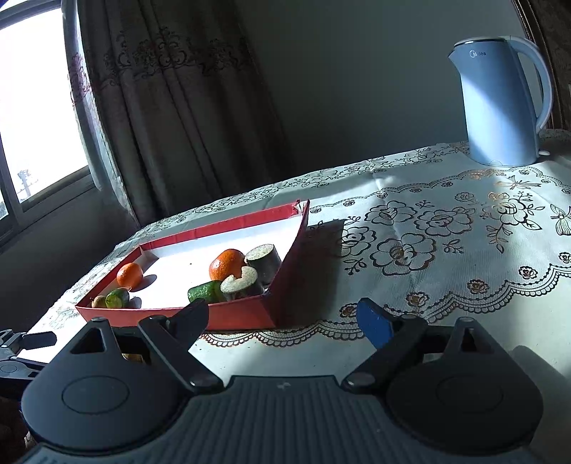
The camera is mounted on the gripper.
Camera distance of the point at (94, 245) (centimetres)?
82.6 centimetres.
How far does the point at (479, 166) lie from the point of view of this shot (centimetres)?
35.8 centimetres.
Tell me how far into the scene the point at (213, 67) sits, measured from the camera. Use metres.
1.025 metres.
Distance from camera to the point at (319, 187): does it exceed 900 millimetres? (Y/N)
N.
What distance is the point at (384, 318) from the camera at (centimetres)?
10.1 centimetres.
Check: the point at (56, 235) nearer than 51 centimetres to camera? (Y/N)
N.
